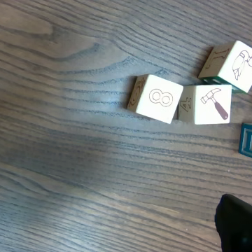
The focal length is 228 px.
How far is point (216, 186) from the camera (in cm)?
21.9
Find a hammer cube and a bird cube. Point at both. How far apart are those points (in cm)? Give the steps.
Hammer cube: at (213, 103), depth ≈ 17.4 cm
Bird cube: at (237, 64), depth ≈ 17.2 cm
Offset across the image ≈ 3.5 cm
Depth offset = 17.4 - 17.2 = 0.2 cm
Total distance = √(offset across the image² + depth offset²) = √(3.5² + 0.2²) = 3.5 cm
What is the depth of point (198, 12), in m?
0.192
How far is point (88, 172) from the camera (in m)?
0.202
